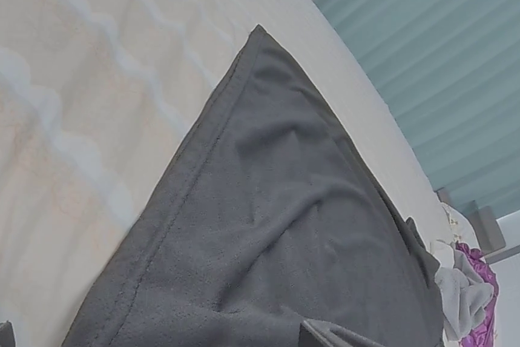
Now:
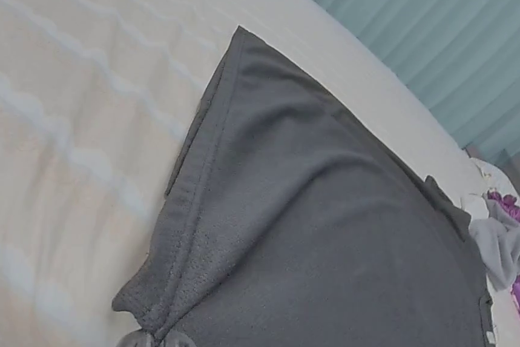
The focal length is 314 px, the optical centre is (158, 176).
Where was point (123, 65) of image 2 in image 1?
[132, 40]
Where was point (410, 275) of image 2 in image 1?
[383, 321]
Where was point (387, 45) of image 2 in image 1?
[384, 76]
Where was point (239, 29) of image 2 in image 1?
[258, 28]
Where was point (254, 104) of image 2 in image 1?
[265, 114]
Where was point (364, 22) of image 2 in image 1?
[368, 48]
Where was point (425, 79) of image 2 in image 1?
[414, 117]
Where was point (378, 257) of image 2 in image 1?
[359, 299]
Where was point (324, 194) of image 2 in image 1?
[319, 226]
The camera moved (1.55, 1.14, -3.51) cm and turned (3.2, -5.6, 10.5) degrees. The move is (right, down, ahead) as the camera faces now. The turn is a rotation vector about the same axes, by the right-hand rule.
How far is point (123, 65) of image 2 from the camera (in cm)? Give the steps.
In image 1: (132, 40)
Lens distortion: too large to triangulate
Estimated depth ~ 24.6 cm
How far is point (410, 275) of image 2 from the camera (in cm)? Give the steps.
In image 1: (383, 321)
Lens distortion: too large to triangulate
Estimated depth ~ 26.2 cm
